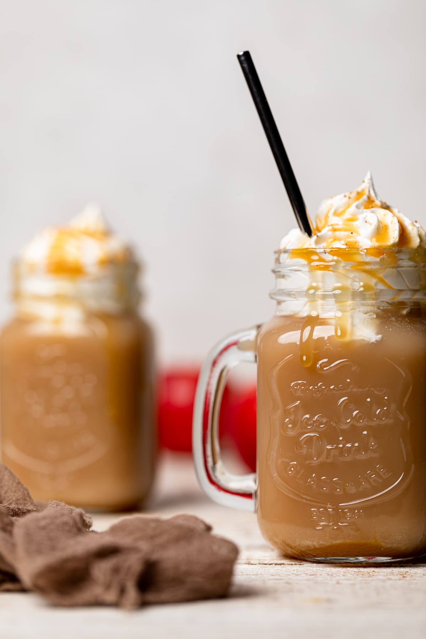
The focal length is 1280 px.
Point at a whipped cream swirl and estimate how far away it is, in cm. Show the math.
Position in the image: (76, 269)
Edge pixels: (15, 279), (136, 260)
Apparent size = sqrt((136 - 15)^2 + (279 - 260)^2) = 122 px
True size: about 6.4 cm
Distance = focal length * true size / apparent size = 1280 * 6.4 / 122 = 67.1 cm
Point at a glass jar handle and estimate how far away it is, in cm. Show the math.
Position in the image: (210, 423)
Edge pixels: (220, 503), (223, 340)
Apparent size = sqrt((223 - 220)^2 + (503 - 340)^2) = 163 px
True size: about 7.4 cm
Distance = focal length * true size / apparent size = 1280 * 7.4 / 163 = 58.1 cm
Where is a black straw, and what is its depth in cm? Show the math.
Position in the image: (275, 142)
Edge pixels: (242, 52), (310, 236)
Apparent size = sqrt((310 - 242)^2 + (236 - 52)^2) = 196 px
True size: about 8.3 cm
Distance = focal length * true size / apparent size = 1280 * 8.3 / 196 = 54.2 cm
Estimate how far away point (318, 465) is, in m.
0.529
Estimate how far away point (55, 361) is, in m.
0.655
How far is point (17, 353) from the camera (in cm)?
65.8
